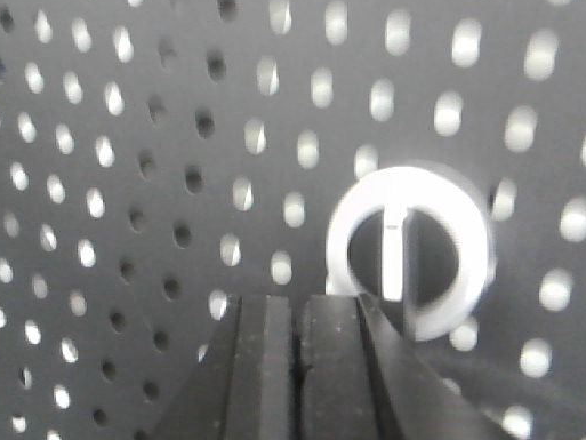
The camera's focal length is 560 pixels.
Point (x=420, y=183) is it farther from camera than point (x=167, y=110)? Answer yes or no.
no

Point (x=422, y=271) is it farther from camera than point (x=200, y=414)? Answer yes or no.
yes

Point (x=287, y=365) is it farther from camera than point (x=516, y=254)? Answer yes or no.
no

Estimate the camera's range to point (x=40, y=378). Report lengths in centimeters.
~19.4 centimeters

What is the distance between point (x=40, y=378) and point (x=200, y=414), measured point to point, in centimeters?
~13.8 centimeters

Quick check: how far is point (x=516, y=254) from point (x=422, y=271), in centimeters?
~2.4 centimeters

